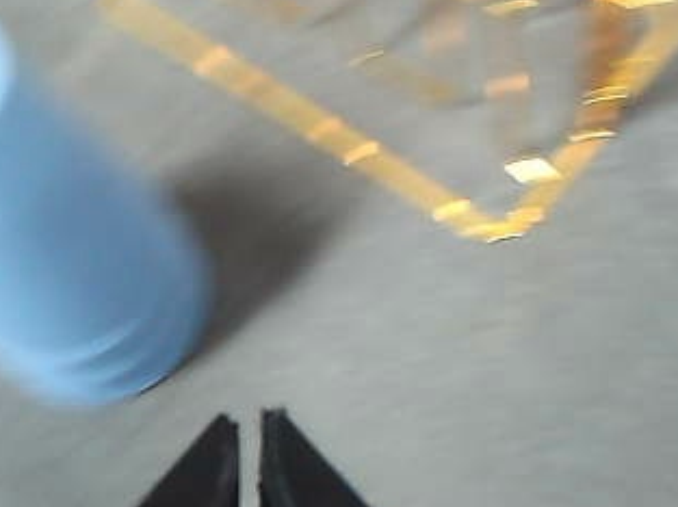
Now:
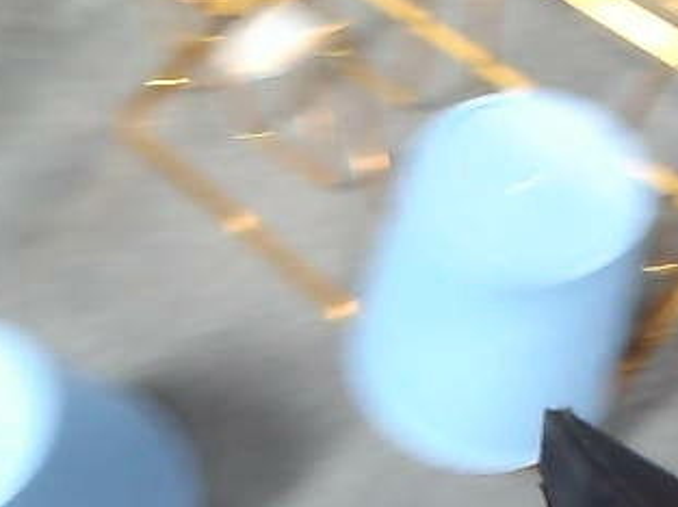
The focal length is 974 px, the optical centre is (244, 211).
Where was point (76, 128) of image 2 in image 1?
[63, 3]
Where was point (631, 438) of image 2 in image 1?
[598, 199]
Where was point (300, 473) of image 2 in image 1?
[285, 266]
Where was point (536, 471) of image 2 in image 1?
[509, 237]
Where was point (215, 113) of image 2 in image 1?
out of view
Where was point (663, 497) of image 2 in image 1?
on the gripper
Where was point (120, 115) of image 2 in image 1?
out of view
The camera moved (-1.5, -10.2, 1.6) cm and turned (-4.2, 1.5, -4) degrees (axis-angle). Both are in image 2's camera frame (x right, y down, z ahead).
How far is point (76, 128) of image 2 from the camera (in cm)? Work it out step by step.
In image 1: (63, 3)
Lens distortion: small
With the camera's turn undone = (63, 3) rotated by (4.2, -1.5, 4) degrees = (51, -88)
Disparity in y = -88 - 128 = -216 px
Pixels from centre = -88 - 211 = -299 px
Depth = (focal length * move down - pixels from centre * move ahead) / disparity = (974 * (-10.2) - (-299) * 1.6) / (-216) = (-9934.8 - (-478.4)) / (-216) = -9456.4 / (-216) = 43.8 cm
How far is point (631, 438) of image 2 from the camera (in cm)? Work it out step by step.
In image 1: (598, 199)
Lens distortion: small
With the camera's turn undone = (598, 199) rotated by (4.2, -1.5, 4) degrees = (573, 152)
Disparity in y = 152 - 438 = -286 px
Pixels from centre = 152 - 211 = -59 px
Depth = (focal length * move down - pixels from centre * move ahead) / disparity = (974 * (-10.2) - (-59) * 1.6) / (-286) = (-9934.8 - (-94.4)) / (-286) = -9840.4 / (-286) = 34.4 cm
